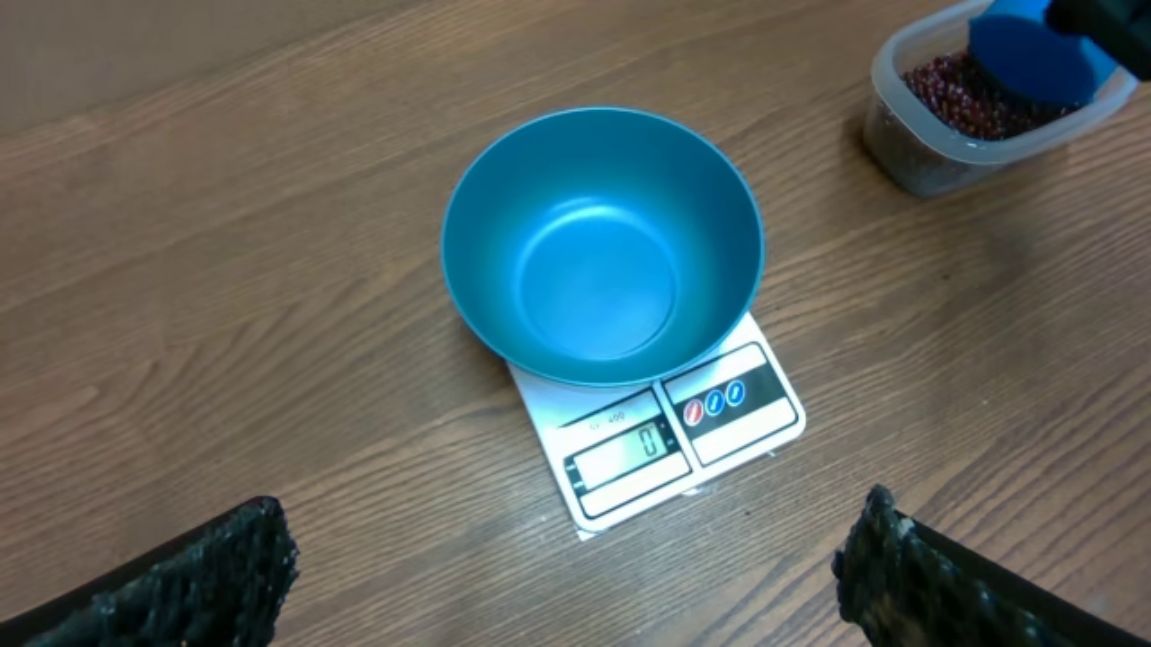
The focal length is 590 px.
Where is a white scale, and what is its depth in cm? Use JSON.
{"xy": [641, 441], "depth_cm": 34.3}
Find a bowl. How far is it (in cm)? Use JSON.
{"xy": [601, 248], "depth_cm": 37.1}
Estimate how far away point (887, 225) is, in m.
0.421
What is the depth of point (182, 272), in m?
0.414
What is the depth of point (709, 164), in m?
0.327
